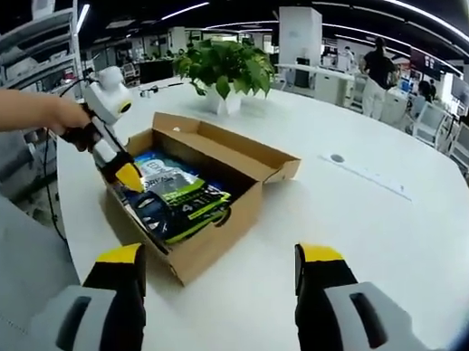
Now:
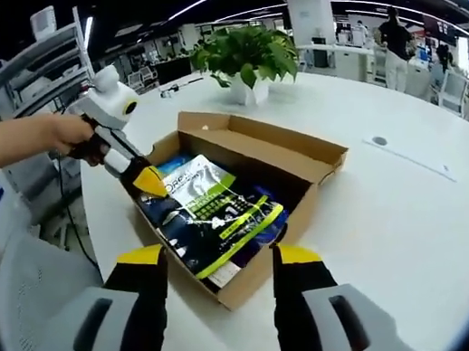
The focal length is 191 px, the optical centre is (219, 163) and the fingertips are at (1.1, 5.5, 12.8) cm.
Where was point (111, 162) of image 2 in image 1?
[100, 151]
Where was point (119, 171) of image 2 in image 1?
[105, 160]
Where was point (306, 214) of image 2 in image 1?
[251, 211]
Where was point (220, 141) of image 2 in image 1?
[188, 141]
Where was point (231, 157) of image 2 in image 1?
[195, 156]
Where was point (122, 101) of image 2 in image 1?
[120, 101]
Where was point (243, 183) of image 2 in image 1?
[202, 177]
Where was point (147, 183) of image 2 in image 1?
[127, 176]
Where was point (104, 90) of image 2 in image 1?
[107, 88]
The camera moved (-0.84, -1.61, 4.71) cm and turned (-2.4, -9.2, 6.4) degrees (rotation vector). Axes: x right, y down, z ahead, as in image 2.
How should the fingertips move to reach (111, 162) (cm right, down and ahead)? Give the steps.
Same point in image 1: (100, 151)
Lens distortion: too large to triangulate
Estimated depth ~ 21.6 cm
Right of the camera ~ -13.6 cm
Down from the camera ~ -0.1 cm
Offset = (right, down, depth) - fingertips = (-13.6, -0.1, 21.6) - (1.1, 5.5, 12.8) = (-14.7, -5.6, 8.8) cm
Between the fingers? no
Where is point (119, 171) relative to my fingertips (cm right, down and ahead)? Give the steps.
Same point in image 1: (105, 160)
Lens distortion: too large to triangulate
Estimated depth ~ 22.1 cm
Right of the camera ~ -12.7 cm
Down from the camera ~ 1.1 cm
Offset = (right, down, depth) - fingertips = (-12.7, 1.1, 22.1) - (1.1, 5.5, 12.8) = (-13.8, -4.4, 9.3) cm
Between the fingers? no
